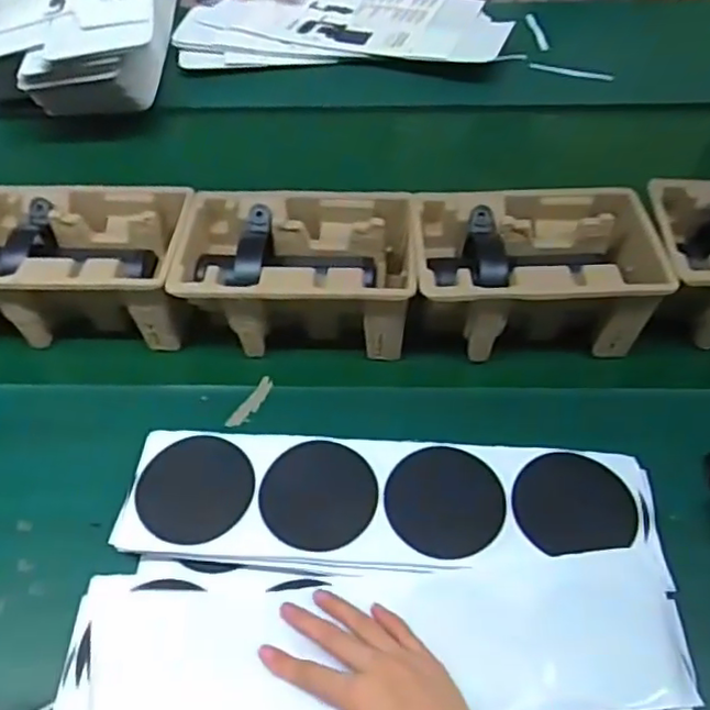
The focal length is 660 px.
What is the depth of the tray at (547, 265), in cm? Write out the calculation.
Edge pixels: (418, 290), (678, 281)
Actual size ≈ 25.2 cm
Size in the image = √((678 − 418)² + (290 − 281)²) = 260 px
Depth = focal length × actual size / size in the image = 660 × 25.2 / 260 = 64.0 cm
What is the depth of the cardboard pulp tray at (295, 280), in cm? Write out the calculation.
Edge pixels: (165, 280), (416, 278)
Actual size ≈ 25.0 cm
Size in the image = √((416 − 165)² + (280 − 278)²) = 251 px
Depth = focal length × actual size / size in the image = 660 × 25.0 / 251 = 65.7 cm
